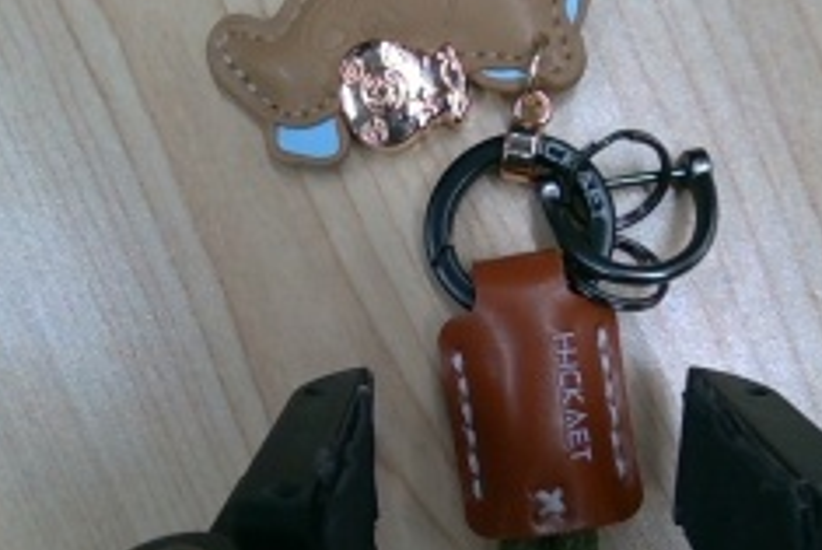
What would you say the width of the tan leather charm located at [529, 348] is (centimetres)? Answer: about 2.5 centimetres
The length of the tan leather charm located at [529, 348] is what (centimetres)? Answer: about 3.9 centimetres
